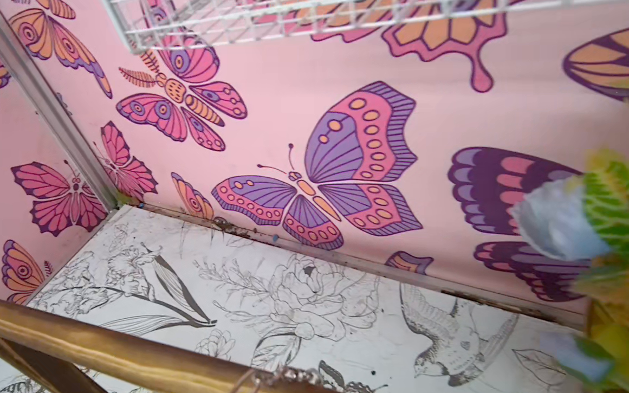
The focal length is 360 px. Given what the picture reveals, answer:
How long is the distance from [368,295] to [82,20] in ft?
1.575

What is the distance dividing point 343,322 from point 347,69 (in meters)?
0.245

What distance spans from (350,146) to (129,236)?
424 mm

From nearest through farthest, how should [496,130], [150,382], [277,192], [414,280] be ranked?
[150,382] < [496,130] < [414,280] < [277,192]

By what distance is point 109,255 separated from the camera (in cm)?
56.4

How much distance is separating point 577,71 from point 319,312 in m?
0.298

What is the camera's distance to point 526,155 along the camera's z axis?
0.331 meters

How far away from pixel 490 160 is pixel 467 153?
1.9cm

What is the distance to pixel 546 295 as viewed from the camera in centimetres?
40.8

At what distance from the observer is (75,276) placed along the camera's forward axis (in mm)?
543

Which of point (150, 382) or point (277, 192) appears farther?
point (277, 192)

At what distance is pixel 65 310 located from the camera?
491mm

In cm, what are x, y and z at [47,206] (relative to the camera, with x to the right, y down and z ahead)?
(-49.4, 1.6, 60.3)

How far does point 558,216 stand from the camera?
0.159 m

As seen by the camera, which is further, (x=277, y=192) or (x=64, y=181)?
(x=64, y=181)

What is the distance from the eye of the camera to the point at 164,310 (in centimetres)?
46.4

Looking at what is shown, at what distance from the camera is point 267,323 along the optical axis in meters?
0.425

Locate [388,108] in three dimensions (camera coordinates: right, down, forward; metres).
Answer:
(0.063, -0.073, 0.353)

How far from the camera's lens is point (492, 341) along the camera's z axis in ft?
1.230

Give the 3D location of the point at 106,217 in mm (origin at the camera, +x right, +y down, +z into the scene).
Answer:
(-446, 41, 717)

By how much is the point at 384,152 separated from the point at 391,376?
0.673ft

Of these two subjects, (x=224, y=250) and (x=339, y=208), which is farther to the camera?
(x=224, y=250)

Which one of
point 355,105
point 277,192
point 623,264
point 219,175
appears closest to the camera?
point 623,264
